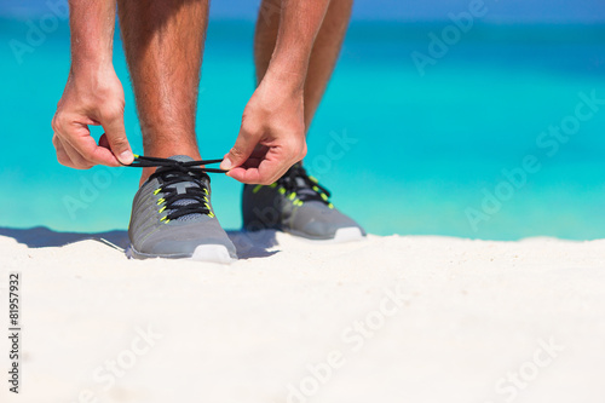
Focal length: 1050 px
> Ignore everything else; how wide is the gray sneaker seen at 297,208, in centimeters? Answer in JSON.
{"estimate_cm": 9.4}
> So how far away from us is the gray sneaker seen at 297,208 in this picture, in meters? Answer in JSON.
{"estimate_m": 1.492}
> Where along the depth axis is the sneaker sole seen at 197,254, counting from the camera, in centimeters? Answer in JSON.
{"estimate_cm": 116.1}
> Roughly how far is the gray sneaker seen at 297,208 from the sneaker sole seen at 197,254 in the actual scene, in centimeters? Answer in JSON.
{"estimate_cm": 35.2}
